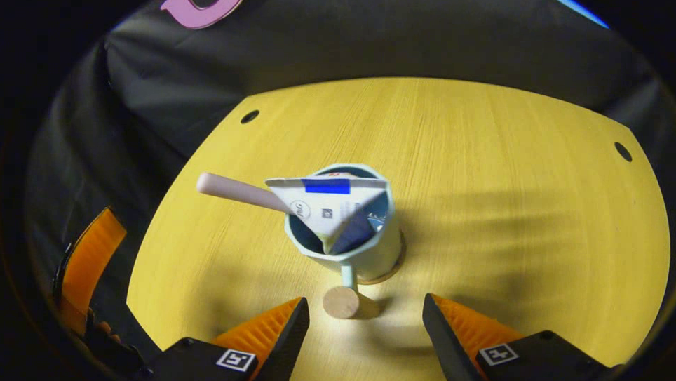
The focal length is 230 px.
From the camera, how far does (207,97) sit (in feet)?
1.785

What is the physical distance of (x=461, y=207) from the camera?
23.2 centimetres

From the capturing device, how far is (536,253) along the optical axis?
0.551 ft

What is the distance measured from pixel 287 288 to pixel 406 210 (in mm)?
175

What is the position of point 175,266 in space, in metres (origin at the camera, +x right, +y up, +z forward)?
(-0.296, -0.140, 0.301)

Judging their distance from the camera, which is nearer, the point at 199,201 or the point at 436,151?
the point at 436,151

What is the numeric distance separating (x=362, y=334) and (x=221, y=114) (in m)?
0.733

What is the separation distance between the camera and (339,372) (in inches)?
6.31

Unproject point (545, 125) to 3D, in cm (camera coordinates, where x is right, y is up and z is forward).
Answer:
(36.9, 15.0, 26.0)

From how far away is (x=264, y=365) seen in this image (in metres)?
0.063

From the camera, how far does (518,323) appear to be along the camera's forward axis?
13.2 cm

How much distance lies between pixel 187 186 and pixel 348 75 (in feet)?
1.512

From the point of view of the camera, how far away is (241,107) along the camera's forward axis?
0.586m

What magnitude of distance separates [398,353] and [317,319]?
97 mm

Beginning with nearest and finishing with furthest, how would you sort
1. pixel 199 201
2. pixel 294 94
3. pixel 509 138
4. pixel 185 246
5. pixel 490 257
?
pixel 490 257
pixel 509 138
pixel 185 246
pixel 199 201
pixel 294 94

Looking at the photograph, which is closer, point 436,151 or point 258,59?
point 436,151

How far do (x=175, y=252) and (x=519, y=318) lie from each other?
52.3 centimetres

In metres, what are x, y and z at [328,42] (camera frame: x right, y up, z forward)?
(-0.032, 0.364, 0.386)

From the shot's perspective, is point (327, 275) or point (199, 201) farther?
point (199, 201)

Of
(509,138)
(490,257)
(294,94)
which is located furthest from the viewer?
(294,94)

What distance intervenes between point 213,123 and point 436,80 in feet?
2.164

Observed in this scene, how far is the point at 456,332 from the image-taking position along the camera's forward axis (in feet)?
0.259

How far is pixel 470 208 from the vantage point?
0.227 metres
